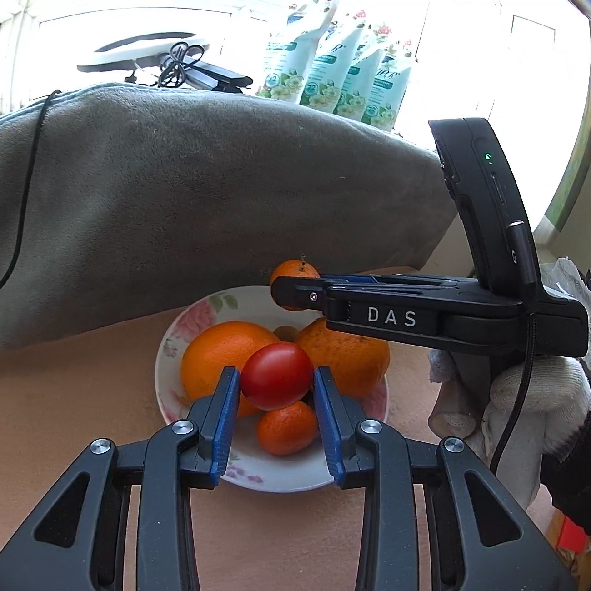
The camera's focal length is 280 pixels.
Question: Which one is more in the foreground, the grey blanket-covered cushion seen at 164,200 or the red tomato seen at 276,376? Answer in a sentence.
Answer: In this photo, of the grey blanket-covered cushion seen at 164,200 and the red tomato seen at 276,376, the one closer to the camera is the red tomato.

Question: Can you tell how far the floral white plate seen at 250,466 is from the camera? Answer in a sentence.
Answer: The distance between the camera and the floral white plate seen at 250,466 comes out to 15.1 cm.

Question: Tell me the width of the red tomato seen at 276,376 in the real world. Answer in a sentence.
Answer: The real width of the red tomato seen at 276,376 is roughly 3.1 cm.

